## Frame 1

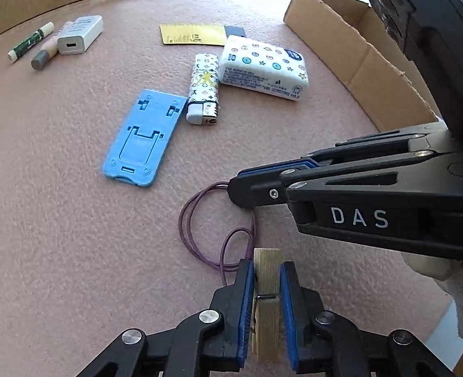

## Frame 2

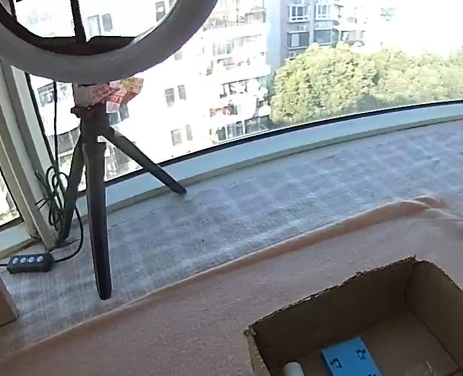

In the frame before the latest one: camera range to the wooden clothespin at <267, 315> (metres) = 0.112
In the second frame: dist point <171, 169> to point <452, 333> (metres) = 0.427
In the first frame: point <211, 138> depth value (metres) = 0.180
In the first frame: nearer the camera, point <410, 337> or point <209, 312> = point <410, 337>
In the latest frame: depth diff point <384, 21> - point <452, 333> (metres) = 0.325
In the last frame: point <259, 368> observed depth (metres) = 0.247
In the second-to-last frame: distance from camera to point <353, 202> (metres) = 0.069
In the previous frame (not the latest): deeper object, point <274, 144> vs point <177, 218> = point <274, 144>
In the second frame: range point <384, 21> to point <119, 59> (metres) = 0.477
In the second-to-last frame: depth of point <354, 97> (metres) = 0.241
